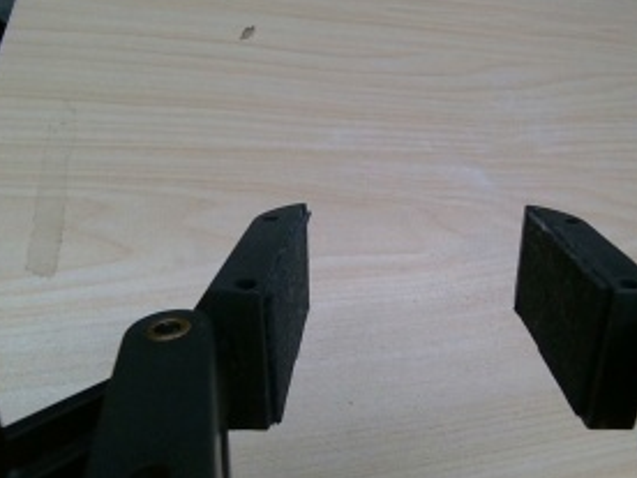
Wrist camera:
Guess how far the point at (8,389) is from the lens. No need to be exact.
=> 16 centimeters
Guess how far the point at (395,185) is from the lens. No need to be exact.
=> 23 centimeters
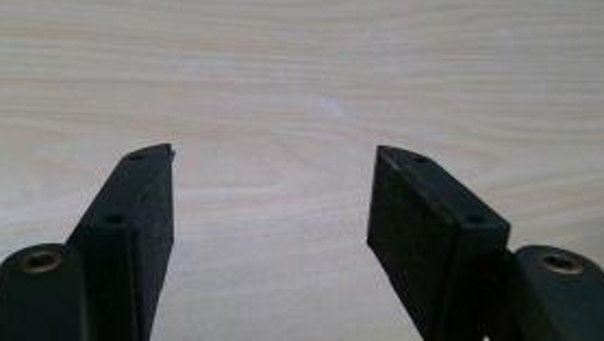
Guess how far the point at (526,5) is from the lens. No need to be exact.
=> 38 centimeters
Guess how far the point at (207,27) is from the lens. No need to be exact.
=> 25 centimeters
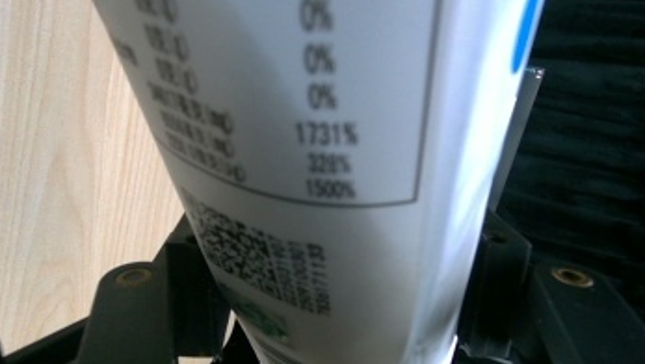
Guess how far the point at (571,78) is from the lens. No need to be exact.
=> 188 centimeters
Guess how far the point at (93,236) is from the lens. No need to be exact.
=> 23 centimeters
